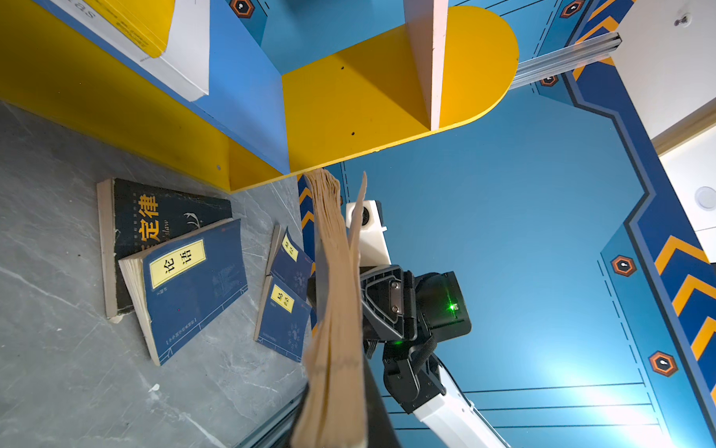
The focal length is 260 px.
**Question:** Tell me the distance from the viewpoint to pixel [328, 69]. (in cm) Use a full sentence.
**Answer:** In this image, the depth of pixel [328, 69] is roughly 49.1 cm.

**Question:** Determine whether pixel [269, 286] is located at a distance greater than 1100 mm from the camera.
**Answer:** No.

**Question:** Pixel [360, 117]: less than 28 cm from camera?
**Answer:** No.

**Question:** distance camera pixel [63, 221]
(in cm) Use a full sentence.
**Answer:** Measured from the camera, pixel [63, 221] is 25.5 cm away.

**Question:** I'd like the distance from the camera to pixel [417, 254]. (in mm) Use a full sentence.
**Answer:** In this image, the depth of pixel [417, 254] is roughly 786 mm.

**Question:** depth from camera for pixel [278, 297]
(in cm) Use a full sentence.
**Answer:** From the viewpoint of this photo, pixel [278, 297] is 59.3 cm away.

